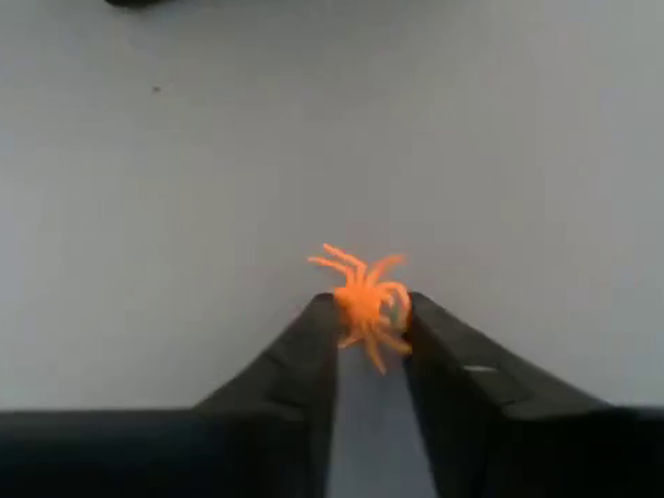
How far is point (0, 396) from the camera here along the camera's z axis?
9.7 cm

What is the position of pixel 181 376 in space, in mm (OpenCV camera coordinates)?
(-33, 28, 98)

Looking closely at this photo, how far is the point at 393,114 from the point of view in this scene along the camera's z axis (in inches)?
5.03

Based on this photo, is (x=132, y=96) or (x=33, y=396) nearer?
(x=33, y=396)

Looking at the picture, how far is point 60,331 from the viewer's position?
10.0 centimetres

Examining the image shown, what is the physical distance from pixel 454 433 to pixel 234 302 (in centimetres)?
5.5

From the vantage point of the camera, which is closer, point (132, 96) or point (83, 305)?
point (83, 305)

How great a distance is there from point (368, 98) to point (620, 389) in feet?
0.318

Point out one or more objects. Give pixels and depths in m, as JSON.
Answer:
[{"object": "orange spider", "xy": [363, 300], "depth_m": 0.104}]

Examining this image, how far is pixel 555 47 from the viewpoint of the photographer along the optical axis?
13.9 centimetres

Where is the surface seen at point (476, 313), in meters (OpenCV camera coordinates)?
(0.035, 0.015, 0.109)

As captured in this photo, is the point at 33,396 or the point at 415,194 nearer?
the point at 33,396

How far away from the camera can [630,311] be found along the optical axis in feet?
0.362

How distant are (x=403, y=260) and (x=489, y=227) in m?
0.025

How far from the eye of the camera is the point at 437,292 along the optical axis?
110 mm

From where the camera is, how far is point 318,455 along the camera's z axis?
0.078 metres

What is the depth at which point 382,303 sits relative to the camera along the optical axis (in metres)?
0.105

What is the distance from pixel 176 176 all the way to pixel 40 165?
0.038 metres
